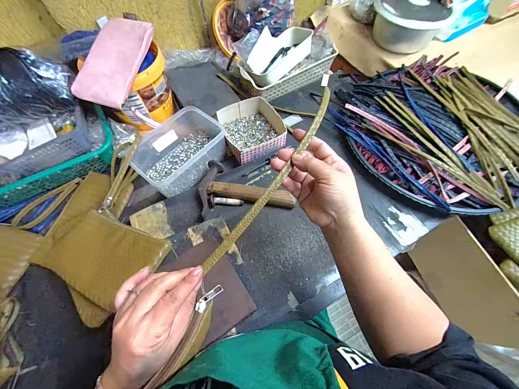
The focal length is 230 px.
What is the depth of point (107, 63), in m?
0.474
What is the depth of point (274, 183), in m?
0.273
